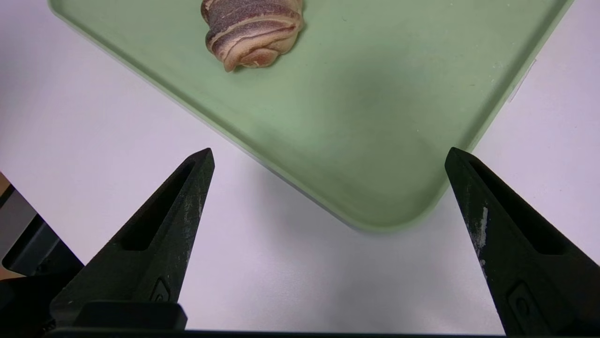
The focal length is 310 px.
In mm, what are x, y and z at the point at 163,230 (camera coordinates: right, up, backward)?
(-36, -15, -78)

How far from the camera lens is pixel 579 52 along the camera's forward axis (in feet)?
0.570

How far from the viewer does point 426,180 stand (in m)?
0.179

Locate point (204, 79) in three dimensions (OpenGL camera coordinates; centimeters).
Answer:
(-7.5, 6.9, -23.1)

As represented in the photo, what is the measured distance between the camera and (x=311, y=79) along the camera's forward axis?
20.9 cm

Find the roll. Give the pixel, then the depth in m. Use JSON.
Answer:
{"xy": [253, 27], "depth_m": 0.184}

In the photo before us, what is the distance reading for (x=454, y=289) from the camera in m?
0.166

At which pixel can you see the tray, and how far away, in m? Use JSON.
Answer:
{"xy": [375, 93], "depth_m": 0.196}

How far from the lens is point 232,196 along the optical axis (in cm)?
20.9

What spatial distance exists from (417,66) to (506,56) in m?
0.050

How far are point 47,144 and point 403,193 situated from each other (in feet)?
0.971

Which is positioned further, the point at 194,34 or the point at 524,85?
the point at 194,34

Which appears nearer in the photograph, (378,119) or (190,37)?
(378,119)

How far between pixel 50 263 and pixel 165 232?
42.3 centimetres

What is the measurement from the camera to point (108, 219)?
23.1 centimetres

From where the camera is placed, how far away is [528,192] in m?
0.166

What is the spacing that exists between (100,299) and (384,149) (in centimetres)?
16.2

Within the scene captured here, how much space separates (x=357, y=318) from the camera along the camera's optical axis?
17.5 cm

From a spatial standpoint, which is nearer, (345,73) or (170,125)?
(345,73)
